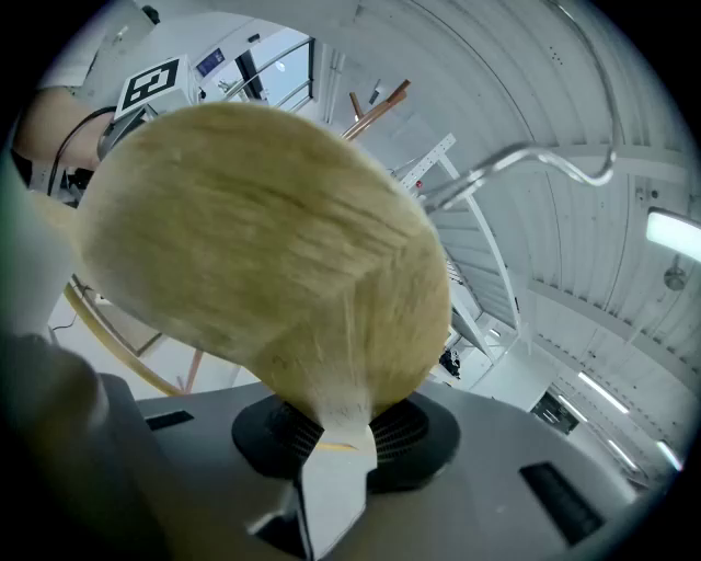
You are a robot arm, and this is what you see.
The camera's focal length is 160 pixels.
Input: The spot at (446, 210) is it farther from camera than the spot at (451, 367)? Reply YES or NO.
Output: NO.
Input: What's the distance to the spot at (452, 175) from the camera position? (Unit: cm) Round it. Reply in plain English.
Output: Looks like 65 centimetres.
Input: Does the spot at (439, 232) fall at a range of less than 200 centimetres from the camera? Reply YES or NO.
Output: YES.
Input: Is the spot at (479, 217) more in the foreground than the spot at (423, 168)? Reply YES or NO.
Output: NO.
Input: Checking: how far is the spot at (448, 362) from my camera right now? (Unit: cm) Round it. Reply in plain English.
Output: About 143 centimetres.
